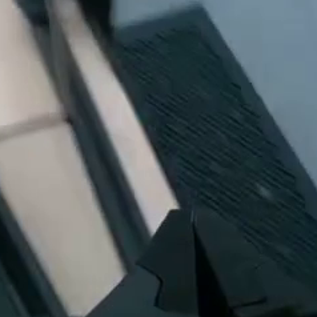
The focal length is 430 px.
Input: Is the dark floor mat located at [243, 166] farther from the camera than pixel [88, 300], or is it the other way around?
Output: dark floor mat located at [243, 166]
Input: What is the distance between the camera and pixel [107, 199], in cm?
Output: 24
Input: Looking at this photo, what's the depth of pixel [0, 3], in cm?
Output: 32
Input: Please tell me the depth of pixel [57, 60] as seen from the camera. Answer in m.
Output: 0.28
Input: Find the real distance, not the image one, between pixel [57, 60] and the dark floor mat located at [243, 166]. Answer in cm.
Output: 38
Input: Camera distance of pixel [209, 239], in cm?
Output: 9
